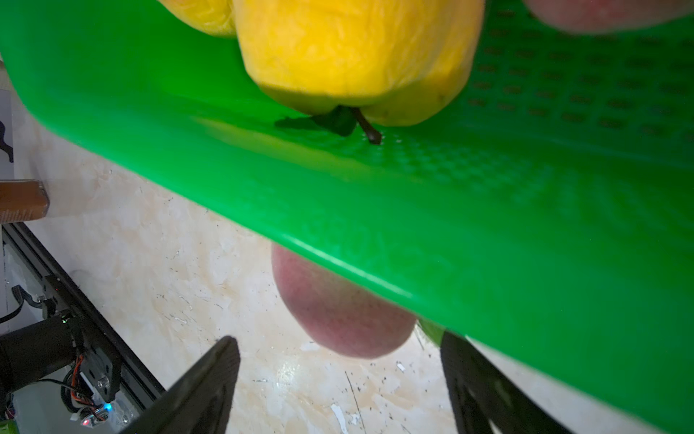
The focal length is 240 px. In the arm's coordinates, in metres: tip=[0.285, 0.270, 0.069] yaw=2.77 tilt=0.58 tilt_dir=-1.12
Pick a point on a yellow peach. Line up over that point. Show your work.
Yellow peach: pixel (357, 49)
Going straight down, the gripper lands at: (340, 347)
Offset right in the picture ≈ 0.017 m
Offset up in the picture ≈ 0.088 m
Picture right, in the arm's axes = (cos(yaw), sin(yaw)) = (cos(2.77), sin(2.77)) = (-0.932, 0.363)
Picture up, in the arm's axes = (-sin(yaw), cos(yaw)) = (-0.363, -0.932)
Move = offset right * picture right + offset up * picture up = 0.017 * (-0.932, 0.363) + 0.088 * (-0.363, -0.932) = (-0.048, -0.076) m
New position = tip + move = (0.285, 0.270) + (-0.048, -0.076) = (0.237, 0.194) m
Distance to move = sqrt((-0.048)^2 + (-0.076)^2) = 0.090 m
Lined up before moving (within 0.02 m)? 0.090 >= 0.02, so no
